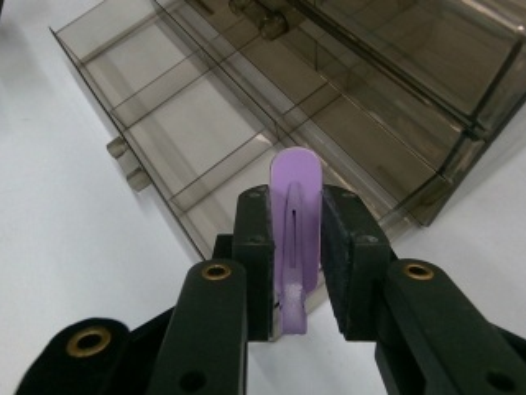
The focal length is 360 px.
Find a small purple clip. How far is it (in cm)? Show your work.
Location: (295, 168)
Edges: (295, 148), (295, 333)
Span in pixels = 333 - 148 = 185 px
True span ~ 4.7 cm
Distance = focal length * true span / span in pixels = 360 * 4.7 / 185 = 9.1 cm
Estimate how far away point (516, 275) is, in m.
0.150
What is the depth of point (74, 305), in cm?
17.4
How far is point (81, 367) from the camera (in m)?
0.052
